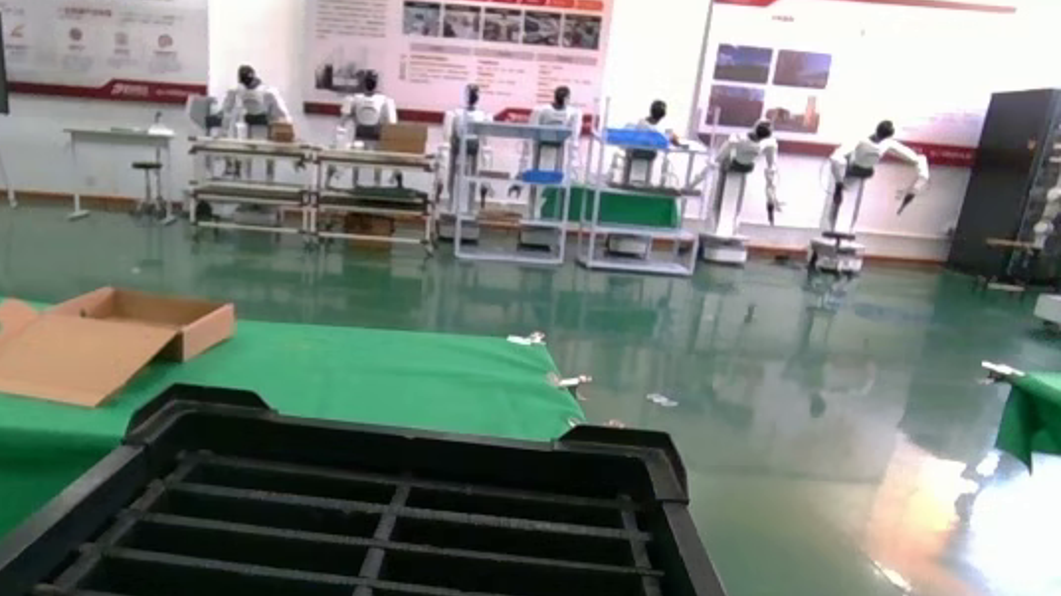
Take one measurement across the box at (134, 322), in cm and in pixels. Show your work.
Actual size ≈ 28.8 cm
Opposite edges: (48, 311), (232, 336)
Size in pixels = √((232 − 48)² + (336 − 311)²) = 186 px
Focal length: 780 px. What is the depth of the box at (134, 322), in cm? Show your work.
Depth = focal length × actual size ÷ size in pixels = 780 × 28.8 ÷ 186 = 120.8 cm
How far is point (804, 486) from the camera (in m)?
3.185
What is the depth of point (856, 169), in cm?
707.1
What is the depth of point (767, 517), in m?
2.888
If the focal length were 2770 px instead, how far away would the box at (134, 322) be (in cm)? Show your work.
Depth = focal length × actual size ÷ size in pixels = 2770 × 28.8 ÷ 186 = 428.9 cm
